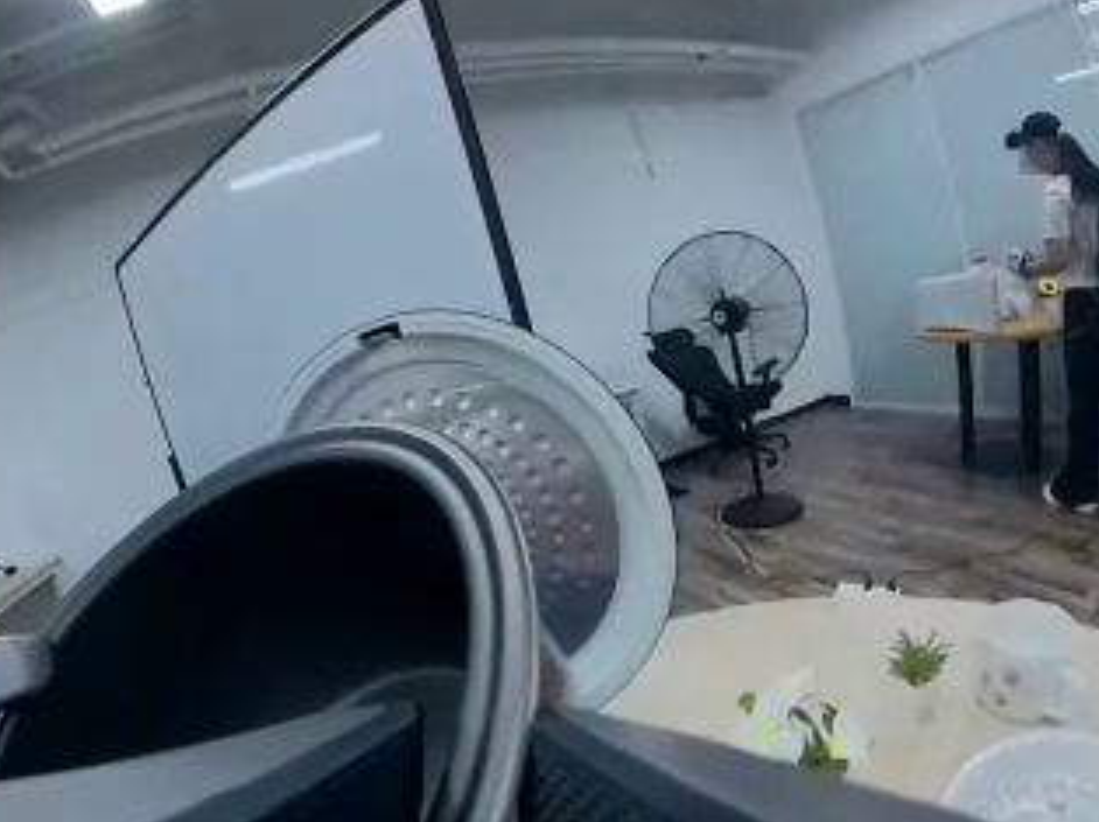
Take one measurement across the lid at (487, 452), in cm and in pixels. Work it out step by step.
True size ≈ 22.9 cm
Edges: (354, 332), (665, 614)
Size in the image = √((665 - 354)² + (614 - 332)²) = 420 px
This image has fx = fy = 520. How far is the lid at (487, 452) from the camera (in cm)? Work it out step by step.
Distance from the camera = focal length · true size / size in the image = 520 · 22.9 / 420 = 28.4 cm
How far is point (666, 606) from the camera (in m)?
0.26
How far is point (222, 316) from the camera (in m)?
1.03
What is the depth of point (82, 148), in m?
2.10
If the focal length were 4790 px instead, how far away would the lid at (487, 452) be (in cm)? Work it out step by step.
Distance from the camera = focal length · true size / size in the image = 4790 · 22.9 / 420 = 261.2 cm
